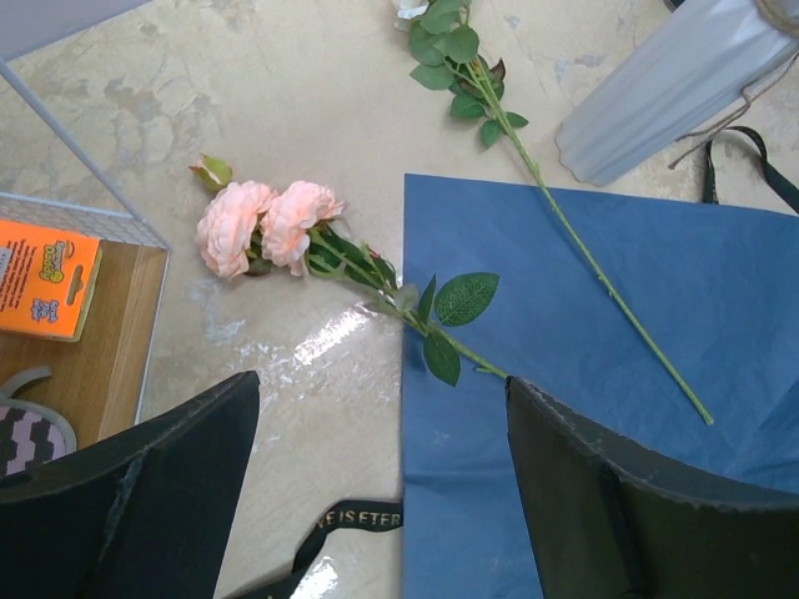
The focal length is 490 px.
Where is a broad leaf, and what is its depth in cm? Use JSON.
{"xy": [465, 296], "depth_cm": 35.3}
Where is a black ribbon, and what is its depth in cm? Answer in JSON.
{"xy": [362, 514], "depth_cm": 38.7}
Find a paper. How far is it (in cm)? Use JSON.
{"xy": [705, 273], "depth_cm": 50.3}
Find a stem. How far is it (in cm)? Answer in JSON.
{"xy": [478, 74], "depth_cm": 46.6}
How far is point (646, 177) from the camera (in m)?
0.513
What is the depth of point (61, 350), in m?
0.354
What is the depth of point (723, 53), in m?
0.315
